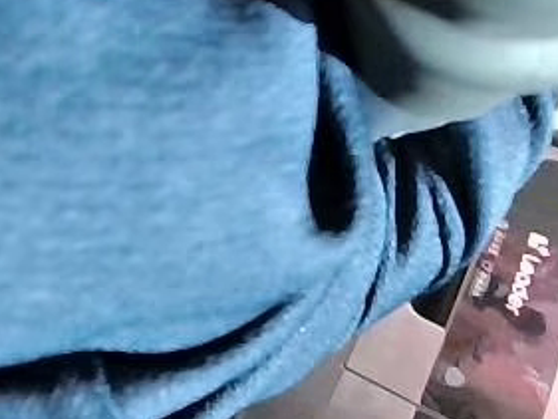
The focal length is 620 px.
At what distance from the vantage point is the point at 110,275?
0.066 meters

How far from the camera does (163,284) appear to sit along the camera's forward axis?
70 mm

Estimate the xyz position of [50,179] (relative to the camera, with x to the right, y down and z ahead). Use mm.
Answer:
(-23, -3, 59)

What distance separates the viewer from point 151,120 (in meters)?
0.062

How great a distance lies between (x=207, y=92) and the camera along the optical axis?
0.208ft

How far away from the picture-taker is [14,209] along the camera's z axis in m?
0.059

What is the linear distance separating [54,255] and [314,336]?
0.041m

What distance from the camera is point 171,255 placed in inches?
2.69

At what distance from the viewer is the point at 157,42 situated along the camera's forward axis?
0.060m

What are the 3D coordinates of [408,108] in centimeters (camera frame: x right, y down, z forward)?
(1.6, -1.3, 8.3)

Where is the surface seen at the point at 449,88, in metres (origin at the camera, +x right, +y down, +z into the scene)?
(0.021, -0.015, 0.079)

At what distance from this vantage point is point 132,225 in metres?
0.065

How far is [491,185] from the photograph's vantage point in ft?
0.371
